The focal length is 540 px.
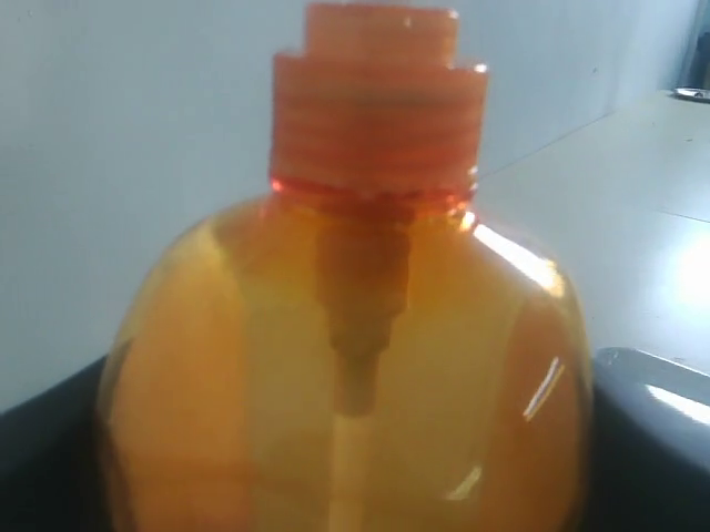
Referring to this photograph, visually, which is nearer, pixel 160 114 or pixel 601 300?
pixel 160 114

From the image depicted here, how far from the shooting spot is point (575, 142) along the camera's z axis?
3.211ft

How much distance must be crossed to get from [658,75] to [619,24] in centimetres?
43.6

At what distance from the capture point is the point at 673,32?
1347 millimetres

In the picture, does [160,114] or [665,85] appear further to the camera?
[665,85]

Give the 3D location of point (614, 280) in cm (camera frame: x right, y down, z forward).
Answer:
(24.2, 3.7, 51.0)

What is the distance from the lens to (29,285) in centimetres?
27.3

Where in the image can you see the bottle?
[345,367]

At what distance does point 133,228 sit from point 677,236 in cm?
56.7

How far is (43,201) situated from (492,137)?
2.018ft

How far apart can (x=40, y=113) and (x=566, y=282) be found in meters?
0.419

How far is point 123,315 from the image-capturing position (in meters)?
0.330

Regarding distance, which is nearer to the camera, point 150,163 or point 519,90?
point 150,163

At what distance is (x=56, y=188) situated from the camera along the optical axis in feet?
0.884

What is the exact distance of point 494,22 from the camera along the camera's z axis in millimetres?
666

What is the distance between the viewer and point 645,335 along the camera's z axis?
1.417 feet

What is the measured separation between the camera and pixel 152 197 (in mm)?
320

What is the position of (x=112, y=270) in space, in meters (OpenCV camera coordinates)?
(-0.136, 0.017, 0.312)
